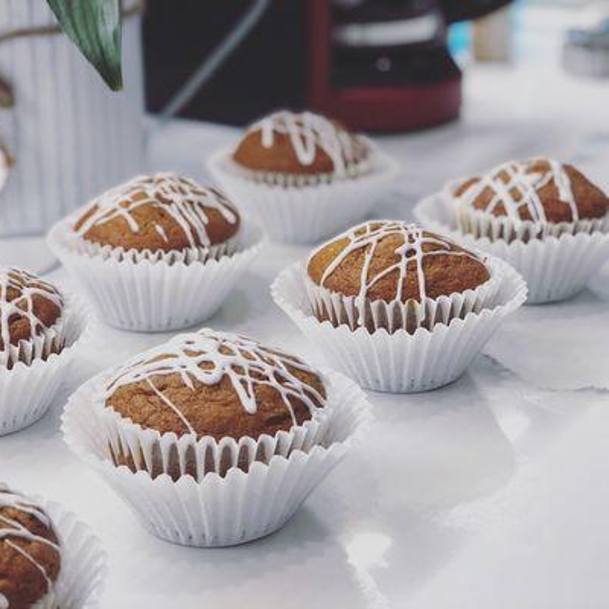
The breadth of the muffin at (x=215, y=436) is about 82 millimeters.
End to end, the pumpkin muffin at (x=216, y=388) spans about 60 millimeters.
From the viewpoint of this photo, the pumpkin muffin at (x=216, y=388) is 533 millimeters away.
